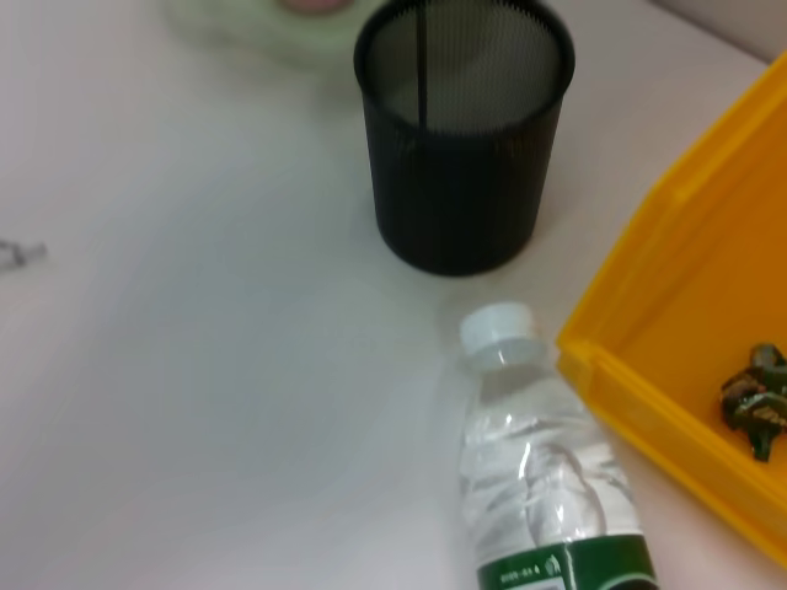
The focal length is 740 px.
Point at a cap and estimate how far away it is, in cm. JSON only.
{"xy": [501, 334], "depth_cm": 29.2}
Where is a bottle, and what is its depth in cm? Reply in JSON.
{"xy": [547, 507], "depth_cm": 25.3}
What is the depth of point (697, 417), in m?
0.320
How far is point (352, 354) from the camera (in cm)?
33.9
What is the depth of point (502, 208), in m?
0.322
